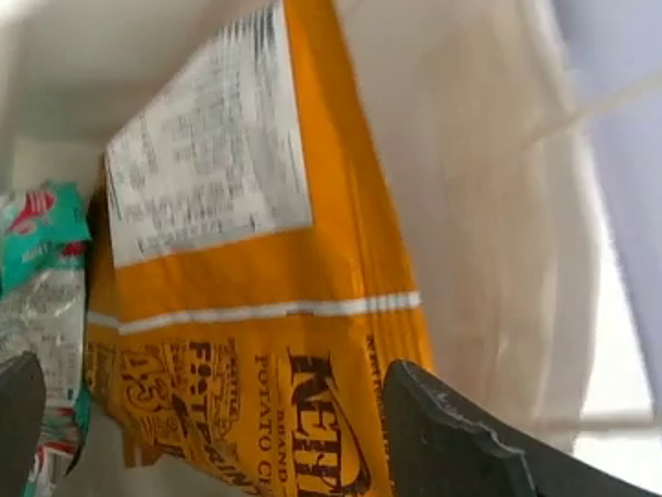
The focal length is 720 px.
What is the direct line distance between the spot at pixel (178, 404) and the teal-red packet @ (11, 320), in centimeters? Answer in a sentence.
The distance separating the spot at pixel (178, 404) and the teal-red packet @ (11, 320) is roughly 9.7 cm.

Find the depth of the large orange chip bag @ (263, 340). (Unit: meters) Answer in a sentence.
Looking through the camera, the large orange chip bag @ (263, 340) is about 0.210 m away.

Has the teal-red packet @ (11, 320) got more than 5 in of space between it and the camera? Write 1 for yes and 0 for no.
1

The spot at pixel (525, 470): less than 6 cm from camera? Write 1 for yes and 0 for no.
0

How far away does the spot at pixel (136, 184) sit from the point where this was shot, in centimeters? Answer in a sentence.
From where the picture was taken, the spot at pixel (136, 184) is about 23.7 cm away.

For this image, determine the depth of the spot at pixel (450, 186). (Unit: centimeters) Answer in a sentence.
The z-distance from the camera to the spot at pixel (450, 186) is 49.3 cm.

